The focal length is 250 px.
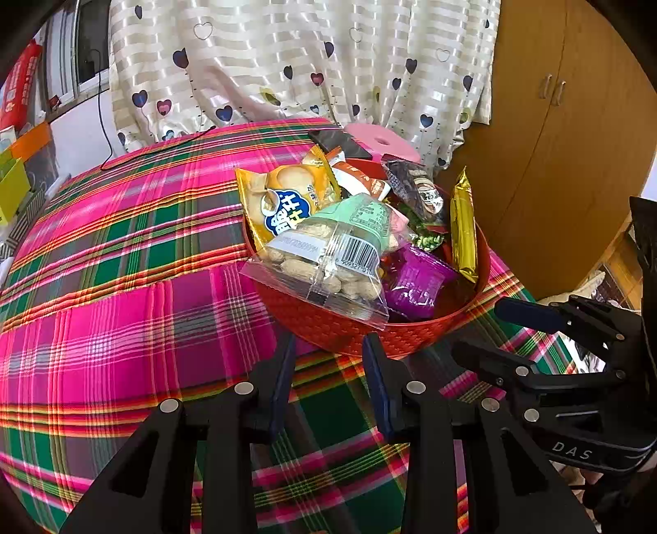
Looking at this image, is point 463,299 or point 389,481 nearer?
point 389,481

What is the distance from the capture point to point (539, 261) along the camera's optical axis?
0.66 metres

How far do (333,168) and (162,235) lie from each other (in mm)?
203

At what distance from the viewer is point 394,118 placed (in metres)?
0.76

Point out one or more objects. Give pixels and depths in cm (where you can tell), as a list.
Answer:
- wooden cupboard (554,144)
- purple packet (415,284): 16.3 cm
- yellow cracker bag (283,201): 17.6 cm
- heart-print curtain (288,62): 50.2 cm
- red woven basket (341,333): 14.7 cm
- plaid table (123,288): 18.9 cm

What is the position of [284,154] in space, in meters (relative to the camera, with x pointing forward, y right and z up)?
(0.395, -0.073, 0.208)

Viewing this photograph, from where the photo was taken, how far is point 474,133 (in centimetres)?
74.6

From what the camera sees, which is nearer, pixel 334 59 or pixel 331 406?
pixel 331 406

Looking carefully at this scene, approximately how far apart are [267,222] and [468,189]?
0.19 m

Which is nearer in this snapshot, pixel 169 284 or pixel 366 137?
pixel 169 284

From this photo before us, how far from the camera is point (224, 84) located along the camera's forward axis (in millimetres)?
452

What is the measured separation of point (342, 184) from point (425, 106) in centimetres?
76.0

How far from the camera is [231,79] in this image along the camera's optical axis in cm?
43.9

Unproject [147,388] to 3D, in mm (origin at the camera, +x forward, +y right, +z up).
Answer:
(138, -132, -83)

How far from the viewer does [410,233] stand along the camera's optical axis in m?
0.21

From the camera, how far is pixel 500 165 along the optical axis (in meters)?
0.70

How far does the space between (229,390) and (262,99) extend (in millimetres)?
677

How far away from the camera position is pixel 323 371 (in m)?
0.17
